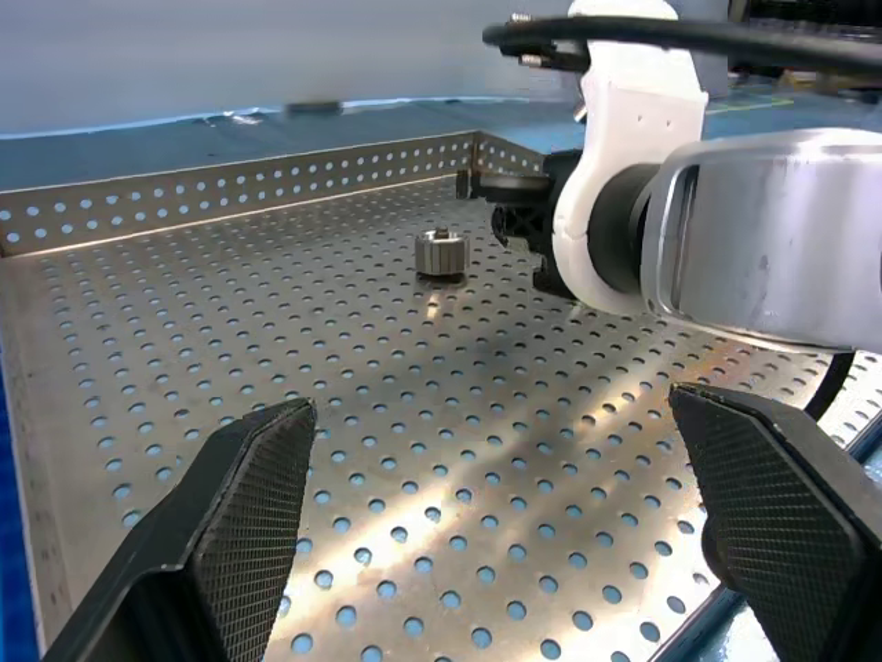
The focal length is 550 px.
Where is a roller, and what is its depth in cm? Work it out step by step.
Position in the image: (441, 251)
Endpoints: (415, 252), (467, 252)
Apparent size = 467 - 415 = 52 px
Actual size ≈ 3.4 cm
Depth = focal length · actual size / apparent size = 550 · 3.4 / 52 = 36.0 cm
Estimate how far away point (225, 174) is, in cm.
41.6
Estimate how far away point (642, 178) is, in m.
0.181
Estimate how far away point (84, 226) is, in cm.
36.7
